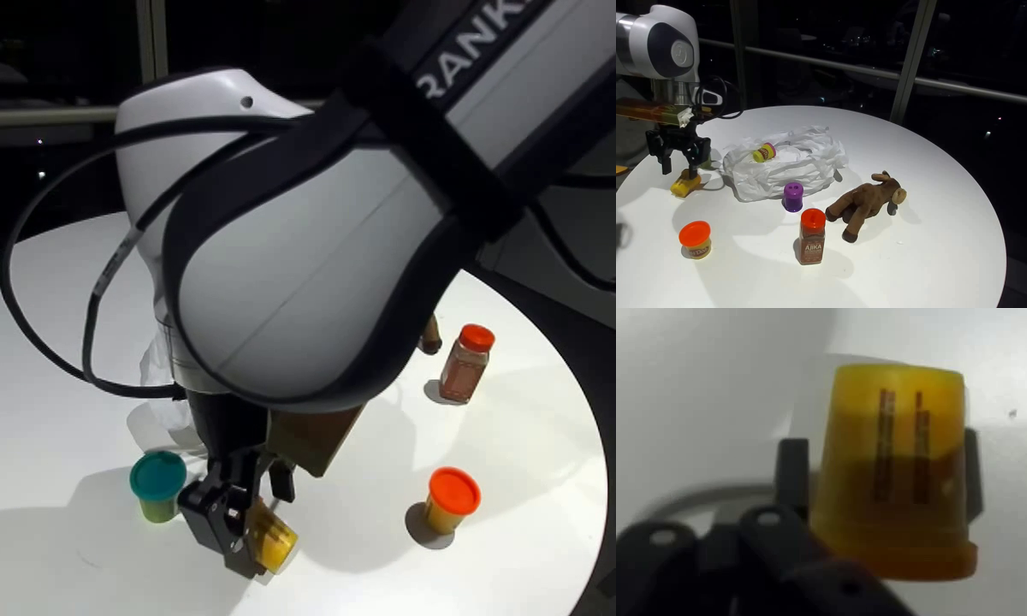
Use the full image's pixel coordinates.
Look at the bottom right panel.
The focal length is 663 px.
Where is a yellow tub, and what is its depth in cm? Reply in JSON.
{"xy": [895, 463], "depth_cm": 16.8}
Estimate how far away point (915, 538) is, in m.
0.16
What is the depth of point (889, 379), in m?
0.18
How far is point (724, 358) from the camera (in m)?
0.21
